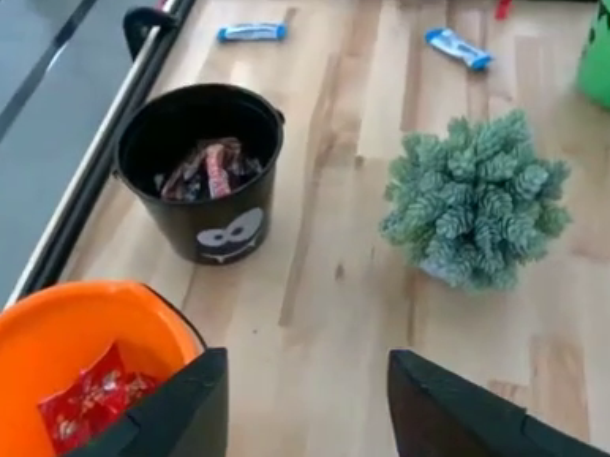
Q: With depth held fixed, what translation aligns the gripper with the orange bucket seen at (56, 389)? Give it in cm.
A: The offset is 17.0 centimeters left and 15.5 centimeters down.
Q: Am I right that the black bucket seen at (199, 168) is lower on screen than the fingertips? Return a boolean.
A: False.
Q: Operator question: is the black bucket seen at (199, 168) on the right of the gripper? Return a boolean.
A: false
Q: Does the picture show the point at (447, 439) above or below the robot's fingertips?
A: In the picture, the point at (447, 439) is below the robot's fingertips.
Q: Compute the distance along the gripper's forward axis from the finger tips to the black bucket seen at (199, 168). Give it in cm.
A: 39.9 centimeters or so.
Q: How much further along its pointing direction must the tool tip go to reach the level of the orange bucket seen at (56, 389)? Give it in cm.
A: 24.2 centimeters forward.
